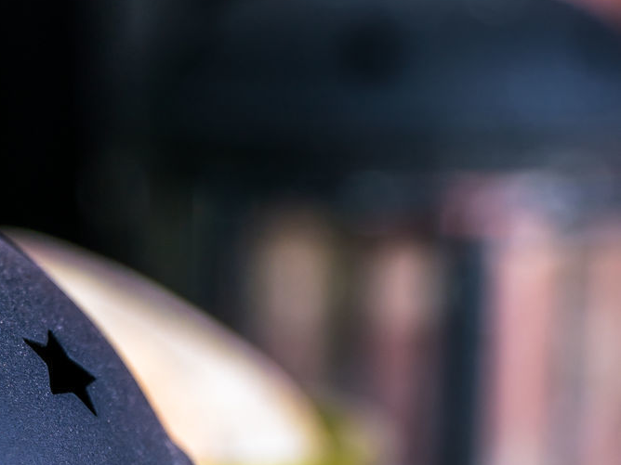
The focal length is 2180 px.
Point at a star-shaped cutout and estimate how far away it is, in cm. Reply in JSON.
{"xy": [64, 370], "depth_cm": 40.2}
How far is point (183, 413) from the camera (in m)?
0.610
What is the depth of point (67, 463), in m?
0.390
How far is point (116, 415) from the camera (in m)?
0.405
